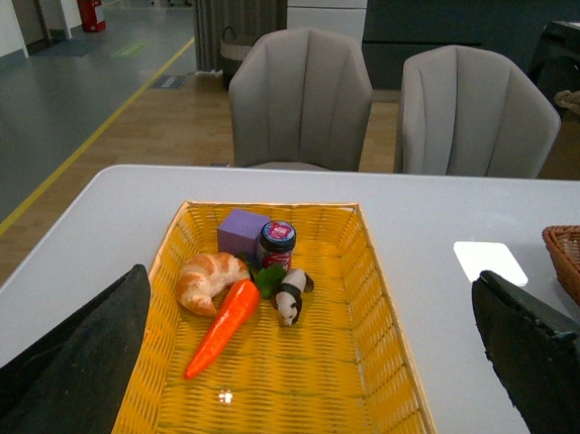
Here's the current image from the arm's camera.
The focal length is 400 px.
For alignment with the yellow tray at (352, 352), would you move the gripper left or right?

right

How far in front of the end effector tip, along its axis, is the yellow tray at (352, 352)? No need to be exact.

Still 9 in.

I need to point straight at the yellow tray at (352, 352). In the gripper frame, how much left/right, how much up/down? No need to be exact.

It's 3 in right and 13 in down in the gripper's frame.

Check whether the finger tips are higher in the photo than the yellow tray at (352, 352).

Yes.

